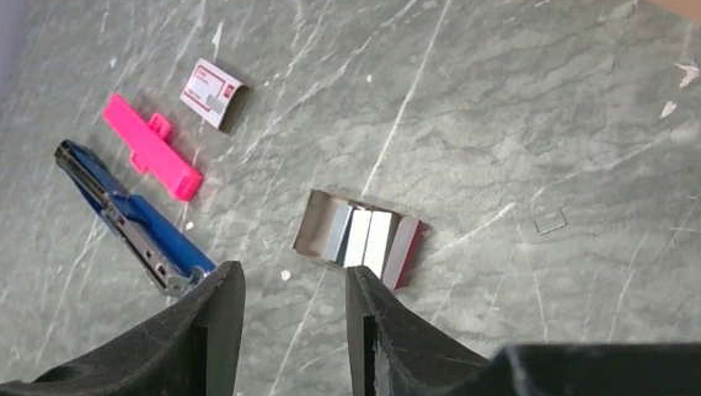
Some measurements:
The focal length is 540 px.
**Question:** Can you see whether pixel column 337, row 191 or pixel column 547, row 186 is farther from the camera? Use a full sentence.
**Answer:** Ranking pixel column 337, row 191 and pixel column 547, row 186 by depth, the farther comes out as pixel column 337, row 191.

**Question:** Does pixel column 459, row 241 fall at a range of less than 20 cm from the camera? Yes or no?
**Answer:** no

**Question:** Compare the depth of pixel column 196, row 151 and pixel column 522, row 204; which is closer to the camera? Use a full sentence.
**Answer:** Between pixel column 196, row 151 and pixel column 522, row 204, the one closer to the camera is pixel column 522, row 204.

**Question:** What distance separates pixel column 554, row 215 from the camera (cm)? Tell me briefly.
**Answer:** Pixel column 554, row 215 sits 24.3 cm from the camera.

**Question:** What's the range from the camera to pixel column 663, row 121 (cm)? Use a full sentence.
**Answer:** The distance from the camera to pixel column 663, row 121 is 22.7 cm.

